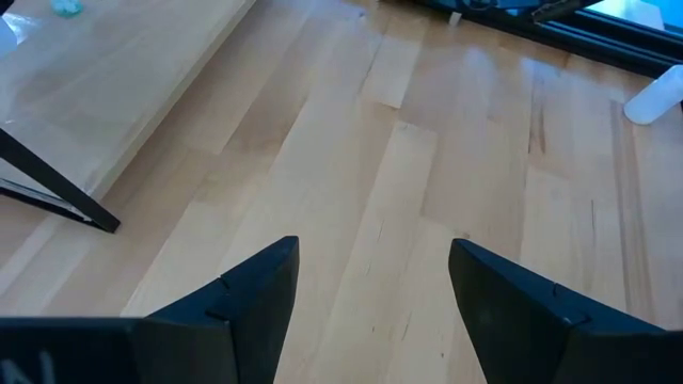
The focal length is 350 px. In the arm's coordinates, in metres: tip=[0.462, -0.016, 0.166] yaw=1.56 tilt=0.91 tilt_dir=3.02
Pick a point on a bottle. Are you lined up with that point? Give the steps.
Bottle: pixel (660, 96)
Spot straight below the gripper: (327, 341)
Gap right in the image ≈ 0.344 m
Gap up in the image ≈ 0.241 m
Image right, in the arm's axes = (cos(yaw), sin(yaw)) = (cos(1.56), sin(1.56)) = (0.011, 1.000)
Image up, in the arm's axes = (-sin(yaw), cos(yaw)) = (-1.000, 0.011)
Move = gap right * image right + gap up * image up = 0.344 * (0.011, 1.000) + 0.241 * (-1.000, 0.011) = (-0.237, 0.347) m
Goal = tip + move = (0.462, -0.016) + (-0.237, 0.347) = (0.225, 0.331) m
Distance to move = sqrt((-0.237)^2 + 0.347^2) = 0.420 m
Lined up (within 0.02 m)? 0.420 >= 0.02, so no
